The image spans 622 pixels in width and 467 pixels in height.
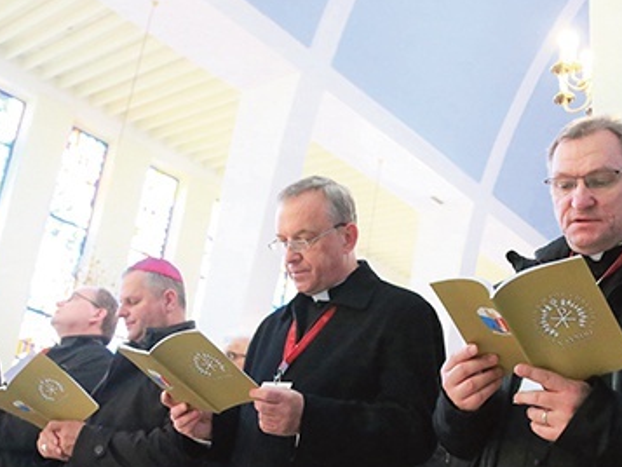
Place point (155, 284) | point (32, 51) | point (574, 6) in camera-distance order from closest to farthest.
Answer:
point (155, 284)
point (574, 6)
point (32, 51)

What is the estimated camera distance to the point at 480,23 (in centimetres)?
957

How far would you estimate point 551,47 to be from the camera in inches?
407

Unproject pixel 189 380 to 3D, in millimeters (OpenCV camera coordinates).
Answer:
(-326, 395, 2328)

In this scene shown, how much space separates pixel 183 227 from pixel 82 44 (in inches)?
159

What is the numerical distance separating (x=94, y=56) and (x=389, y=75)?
5245mm

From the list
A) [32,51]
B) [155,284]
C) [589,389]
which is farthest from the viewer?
[32,51]

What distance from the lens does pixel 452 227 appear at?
11.0 meters

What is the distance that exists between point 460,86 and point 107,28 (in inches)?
193

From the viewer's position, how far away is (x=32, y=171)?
13.1 m

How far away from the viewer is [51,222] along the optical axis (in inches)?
539

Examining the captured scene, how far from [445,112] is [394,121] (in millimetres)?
901

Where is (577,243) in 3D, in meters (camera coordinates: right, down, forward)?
(0.60, 0.02, 1.91)

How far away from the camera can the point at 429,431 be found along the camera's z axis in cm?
235

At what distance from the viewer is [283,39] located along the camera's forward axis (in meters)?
7.95

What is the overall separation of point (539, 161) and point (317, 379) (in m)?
9.69

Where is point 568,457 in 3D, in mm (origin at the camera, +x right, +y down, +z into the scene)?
(523, 454, 1708)

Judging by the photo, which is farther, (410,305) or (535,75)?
(535,75)

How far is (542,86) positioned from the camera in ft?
35.6

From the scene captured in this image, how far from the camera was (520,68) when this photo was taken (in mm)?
10314

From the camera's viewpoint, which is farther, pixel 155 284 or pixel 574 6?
pixel 574 6

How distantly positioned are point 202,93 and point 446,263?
15.7ft
